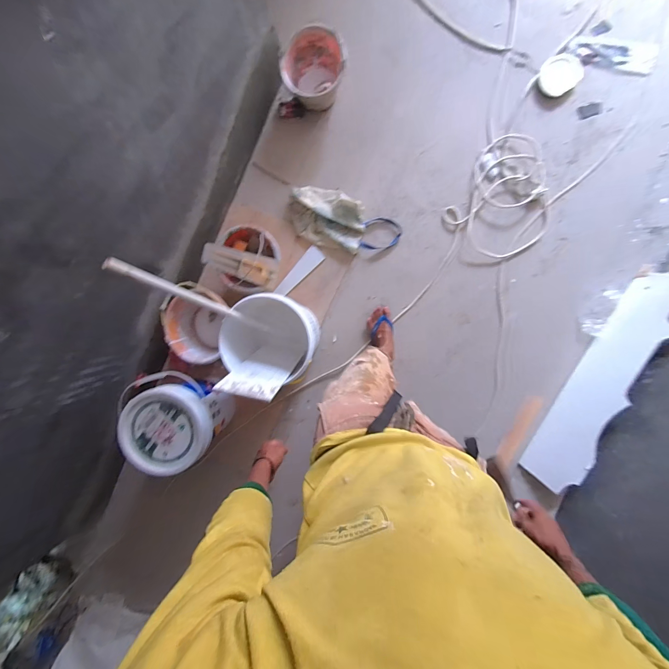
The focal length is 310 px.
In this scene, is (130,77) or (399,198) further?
(399,198)

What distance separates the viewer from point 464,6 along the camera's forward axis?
1.216 meters

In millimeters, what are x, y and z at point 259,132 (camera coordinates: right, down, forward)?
(-309, -838, 1286)

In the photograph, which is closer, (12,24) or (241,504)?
(241,504)

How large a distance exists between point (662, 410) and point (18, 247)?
5.941ft

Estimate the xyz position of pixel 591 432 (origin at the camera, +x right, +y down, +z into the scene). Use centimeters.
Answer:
(90.3, 34.4, 109.3)

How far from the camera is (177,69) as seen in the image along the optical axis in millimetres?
819

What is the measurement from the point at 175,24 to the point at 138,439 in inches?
48.42

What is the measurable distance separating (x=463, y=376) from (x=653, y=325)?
642 mm

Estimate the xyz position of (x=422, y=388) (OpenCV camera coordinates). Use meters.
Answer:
(0.392, 0.238, 1.381)

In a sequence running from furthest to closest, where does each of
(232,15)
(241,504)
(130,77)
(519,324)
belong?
(519,324) → (232,15) → (130,77) → (241,504)

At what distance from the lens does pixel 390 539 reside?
23.8 centimetres

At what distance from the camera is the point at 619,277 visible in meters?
1.226

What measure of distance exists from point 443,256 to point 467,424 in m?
0.729

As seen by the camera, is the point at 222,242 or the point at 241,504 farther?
the point at 222,242

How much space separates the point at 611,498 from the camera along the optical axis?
99.6 cm

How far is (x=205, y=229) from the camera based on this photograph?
125.8cm

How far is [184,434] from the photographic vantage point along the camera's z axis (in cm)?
109.9

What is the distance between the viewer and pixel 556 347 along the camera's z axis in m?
1.263

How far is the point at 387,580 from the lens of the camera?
0.204 m

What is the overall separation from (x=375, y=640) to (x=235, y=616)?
0.096 m

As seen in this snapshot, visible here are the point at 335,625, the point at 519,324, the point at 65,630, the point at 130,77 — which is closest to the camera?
the point at 335,625

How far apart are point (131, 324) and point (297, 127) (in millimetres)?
1018
